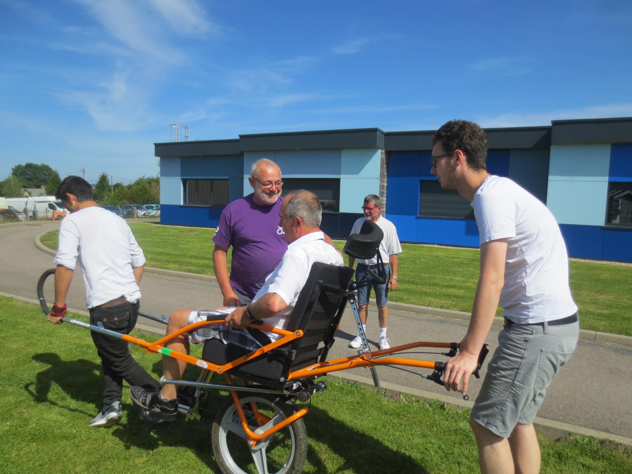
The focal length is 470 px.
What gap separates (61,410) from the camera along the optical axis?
3.90 metres

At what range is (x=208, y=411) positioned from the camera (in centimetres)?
408

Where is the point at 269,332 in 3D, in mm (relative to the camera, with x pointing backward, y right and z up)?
(-2810, -282, -574)

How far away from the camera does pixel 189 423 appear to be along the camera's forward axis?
3793 millimetres

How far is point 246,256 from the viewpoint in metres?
3.99

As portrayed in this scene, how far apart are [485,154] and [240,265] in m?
2.34

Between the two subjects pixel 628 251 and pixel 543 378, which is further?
pixel 628 251

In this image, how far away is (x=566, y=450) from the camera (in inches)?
134

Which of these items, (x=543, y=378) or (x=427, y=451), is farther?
(x=427, y=451)

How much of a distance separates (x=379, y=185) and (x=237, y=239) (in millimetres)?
16094

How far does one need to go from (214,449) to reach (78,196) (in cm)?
226

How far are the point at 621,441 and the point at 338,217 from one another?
17.4m

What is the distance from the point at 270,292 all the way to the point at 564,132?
16394 mm

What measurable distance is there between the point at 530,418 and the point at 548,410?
2.20 meters

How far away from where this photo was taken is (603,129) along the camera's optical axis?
1543cm

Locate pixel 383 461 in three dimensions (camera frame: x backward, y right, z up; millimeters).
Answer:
(-3287, 474, -1581)

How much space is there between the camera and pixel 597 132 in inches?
612

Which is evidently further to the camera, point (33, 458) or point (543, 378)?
point (33, 458)

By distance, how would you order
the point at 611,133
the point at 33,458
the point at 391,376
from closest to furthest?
the point at 33,458
the point at 391,376
the point at 611,133

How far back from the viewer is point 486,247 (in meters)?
2.17

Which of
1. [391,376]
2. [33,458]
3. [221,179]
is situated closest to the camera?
[33,458]

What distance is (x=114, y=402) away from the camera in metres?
3.68

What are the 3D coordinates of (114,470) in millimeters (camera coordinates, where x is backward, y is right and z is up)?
(-3094, -1343, -1554)
